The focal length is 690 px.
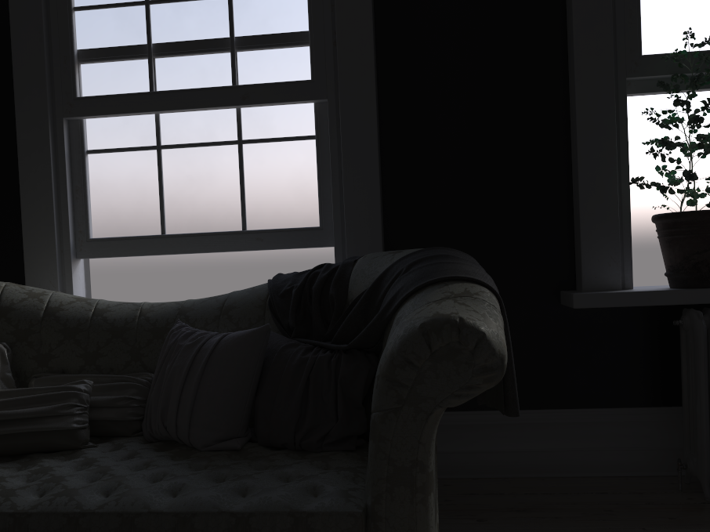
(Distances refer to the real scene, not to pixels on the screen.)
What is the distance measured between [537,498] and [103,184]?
264cm

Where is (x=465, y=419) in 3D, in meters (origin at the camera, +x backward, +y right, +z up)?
(-3.45, 0.55, -0.77)

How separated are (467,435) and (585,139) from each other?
1.53 m

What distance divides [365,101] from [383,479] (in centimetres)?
205

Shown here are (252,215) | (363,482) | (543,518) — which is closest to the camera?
(363,482)

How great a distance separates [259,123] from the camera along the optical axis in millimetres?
3540

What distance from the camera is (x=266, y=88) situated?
3.45m

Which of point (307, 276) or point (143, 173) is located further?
point (143, 173)

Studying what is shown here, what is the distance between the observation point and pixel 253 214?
3545 mm

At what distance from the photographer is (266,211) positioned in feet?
11.6

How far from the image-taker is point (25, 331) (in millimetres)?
2961

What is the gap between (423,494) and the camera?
5.99 feet

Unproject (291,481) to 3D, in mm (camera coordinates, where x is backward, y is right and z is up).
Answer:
(-2119, -196, -663)

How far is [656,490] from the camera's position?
313cm

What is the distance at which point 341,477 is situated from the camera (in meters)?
2.08

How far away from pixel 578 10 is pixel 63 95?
256cm

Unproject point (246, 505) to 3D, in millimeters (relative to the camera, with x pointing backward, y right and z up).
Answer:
(-1923, -303, -670)

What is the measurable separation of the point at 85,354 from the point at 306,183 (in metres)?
1.33

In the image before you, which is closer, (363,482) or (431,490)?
(431,490)

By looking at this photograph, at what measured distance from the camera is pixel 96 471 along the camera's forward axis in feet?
7.37

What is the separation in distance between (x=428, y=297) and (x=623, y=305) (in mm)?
1406

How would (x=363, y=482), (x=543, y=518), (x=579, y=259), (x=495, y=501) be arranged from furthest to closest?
(x=579, y=259) → (x=495, y=501) → (x=543, y=518) → (x=363, y=482)

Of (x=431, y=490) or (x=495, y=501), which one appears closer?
(x=431, y=490)
